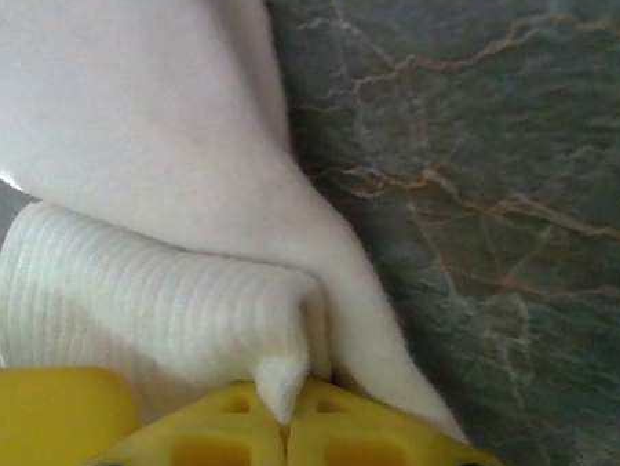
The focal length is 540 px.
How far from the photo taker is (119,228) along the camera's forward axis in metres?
0.093

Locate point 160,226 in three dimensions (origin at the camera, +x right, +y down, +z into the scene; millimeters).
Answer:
(-24, -1, 87)

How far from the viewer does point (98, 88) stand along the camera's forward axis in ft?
0.260

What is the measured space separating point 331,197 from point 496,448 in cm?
4.6

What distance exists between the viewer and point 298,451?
6.8 centimetres

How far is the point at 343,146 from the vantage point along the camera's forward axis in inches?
2.77

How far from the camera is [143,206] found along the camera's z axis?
0.086 meters

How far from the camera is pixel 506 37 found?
50 millimetres

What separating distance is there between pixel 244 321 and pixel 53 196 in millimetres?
47

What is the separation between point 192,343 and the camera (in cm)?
8.3

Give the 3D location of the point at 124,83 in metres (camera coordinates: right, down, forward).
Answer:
(-0.027, -0.022, 0.076)

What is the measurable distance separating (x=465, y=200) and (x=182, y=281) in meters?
0.045

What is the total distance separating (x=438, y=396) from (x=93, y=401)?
0.051 meters

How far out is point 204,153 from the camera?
0.247 ft

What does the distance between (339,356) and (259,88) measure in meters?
0.041

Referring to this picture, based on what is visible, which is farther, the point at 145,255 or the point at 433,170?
the point at 145,255

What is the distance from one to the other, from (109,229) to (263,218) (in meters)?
0.033

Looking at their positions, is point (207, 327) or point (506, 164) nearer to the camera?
point (506, 164)

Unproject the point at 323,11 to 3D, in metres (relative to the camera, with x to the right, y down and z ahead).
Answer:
(0.002, -0.026, 0.061)

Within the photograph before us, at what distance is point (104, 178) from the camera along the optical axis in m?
0.087
